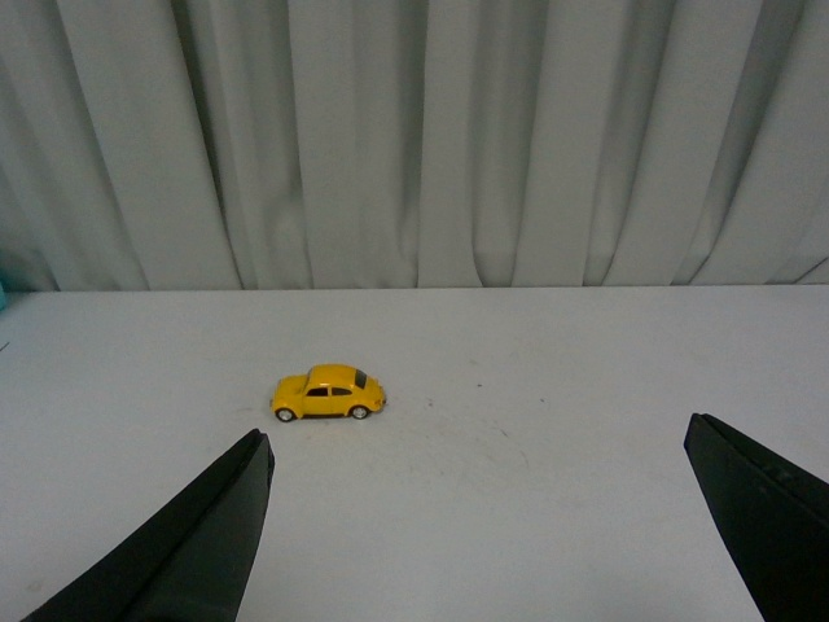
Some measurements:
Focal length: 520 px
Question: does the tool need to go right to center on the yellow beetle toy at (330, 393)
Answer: no

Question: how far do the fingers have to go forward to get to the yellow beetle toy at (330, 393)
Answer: about 0.292 meters

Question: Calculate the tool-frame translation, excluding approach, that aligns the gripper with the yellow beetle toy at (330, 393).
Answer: left by 0.085 meters, down by 0.222 meters

